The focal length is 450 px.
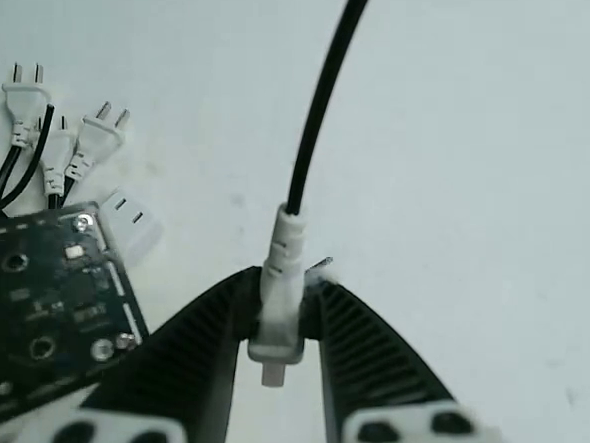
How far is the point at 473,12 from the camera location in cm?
35.8

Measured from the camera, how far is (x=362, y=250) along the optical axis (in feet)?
0.87

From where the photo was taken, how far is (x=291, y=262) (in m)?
0.12

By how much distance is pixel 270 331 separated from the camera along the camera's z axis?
0.13 m

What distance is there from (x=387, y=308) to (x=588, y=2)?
0.33 m

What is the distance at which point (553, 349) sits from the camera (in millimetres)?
260

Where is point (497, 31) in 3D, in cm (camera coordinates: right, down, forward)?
(15.6, -14.7, 35.4)

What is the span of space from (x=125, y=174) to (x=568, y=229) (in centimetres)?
27.5

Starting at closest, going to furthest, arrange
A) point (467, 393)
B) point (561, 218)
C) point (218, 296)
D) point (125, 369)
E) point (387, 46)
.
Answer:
1. point (125, 369)
2. point (218, 296)
3. point (467, 393)
4. point (561, 218)
5. point (387, 46)

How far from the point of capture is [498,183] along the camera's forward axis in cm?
29.9

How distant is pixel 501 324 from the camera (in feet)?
0.86

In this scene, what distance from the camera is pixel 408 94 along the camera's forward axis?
1.041 feet

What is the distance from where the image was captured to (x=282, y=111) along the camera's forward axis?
0.30 meters

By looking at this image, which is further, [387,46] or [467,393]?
[387,46]

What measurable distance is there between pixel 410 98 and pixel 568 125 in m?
0.12

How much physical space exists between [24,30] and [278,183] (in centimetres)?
19.3

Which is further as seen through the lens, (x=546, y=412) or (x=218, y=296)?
(x=546, y=412)

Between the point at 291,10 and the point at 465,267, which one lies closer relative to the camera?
the point at 465,267

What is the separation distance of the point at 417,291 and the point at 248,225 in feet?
0.34

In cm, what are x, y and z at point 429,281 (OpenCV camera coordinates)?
(7.8, 3.5, 26.5)

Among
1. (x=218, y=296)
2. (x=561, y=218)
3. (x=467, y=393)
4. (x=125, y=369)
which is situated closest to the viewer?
(x=125, y=369)

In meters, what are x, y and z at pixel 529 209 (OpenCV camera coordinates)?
(0.150, -0.008, 0.295)
